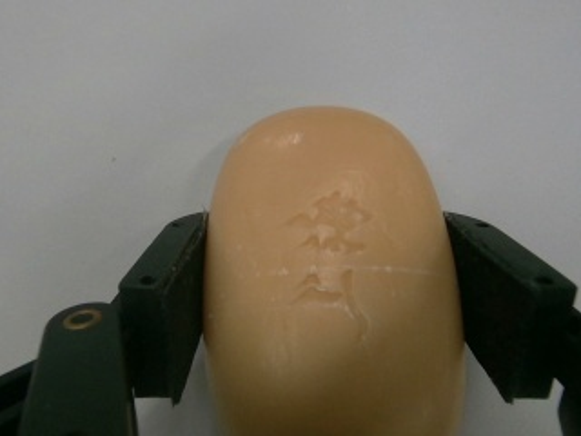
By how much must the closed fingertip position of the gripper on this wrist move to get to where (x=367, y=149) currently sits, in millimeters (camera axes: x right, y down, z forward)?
(8, -22, -32)

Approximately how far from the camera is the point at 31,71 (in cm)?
13.4

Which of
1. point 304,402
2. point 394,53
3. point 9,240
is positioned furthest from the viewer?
point 394,53

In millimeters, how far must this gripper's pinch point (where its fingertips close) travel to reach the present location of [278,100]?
50

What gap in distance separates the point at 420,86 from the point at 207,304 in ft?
0.327

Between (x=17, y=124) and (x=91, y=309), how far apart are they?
95 mm

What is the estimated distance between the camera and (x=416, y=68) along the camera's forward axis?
133mm

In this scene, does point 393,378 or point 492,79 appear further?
point 492,79

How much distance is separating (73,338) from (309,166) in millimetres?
51

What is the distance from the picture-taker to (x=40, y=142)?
12.4cm

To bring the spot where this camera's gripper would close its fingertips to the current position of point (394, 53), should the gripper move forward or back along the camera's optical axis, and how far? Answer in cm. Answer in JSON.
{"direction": "forward", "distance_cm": 2.2}

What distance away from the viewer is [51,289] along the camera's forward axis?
10.8 centimetres

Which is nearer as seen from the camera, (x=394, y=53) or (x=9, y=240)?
(x=9, y=240)

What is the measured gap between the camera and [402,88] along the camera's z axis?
130mm

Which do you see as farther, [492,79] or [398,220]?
[492,79]

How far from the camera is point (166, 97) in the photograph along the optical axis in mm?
130

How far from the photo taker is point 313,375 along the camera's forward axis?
65mm

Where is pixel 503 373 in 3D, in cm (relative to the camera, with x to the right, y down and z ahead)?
(3.9, 2.8, 7.2)

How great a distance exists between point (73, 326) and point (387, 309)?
2.06 inches

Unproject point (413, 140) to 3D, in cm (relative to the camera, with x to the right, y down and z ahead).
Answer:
(3.8, -2.4, 12.3)

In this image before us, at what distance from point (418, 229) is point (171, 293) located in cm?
4.7

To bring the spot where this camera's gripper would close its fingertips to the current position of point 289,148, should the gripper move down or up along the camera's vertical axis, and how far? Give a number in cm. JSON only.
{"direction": "up", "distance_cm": 2.2}

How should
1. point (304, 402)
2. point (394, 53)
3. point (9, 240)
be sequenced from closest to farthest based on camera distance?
point (304, 402), point (9, 240), point (394, 53)

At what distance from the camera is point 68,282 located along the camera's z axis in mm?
109

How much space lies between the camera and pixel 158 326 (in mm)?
65

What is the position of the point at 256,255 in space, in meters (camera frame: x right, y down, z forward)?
(-0.006, 0.007, 0.073)
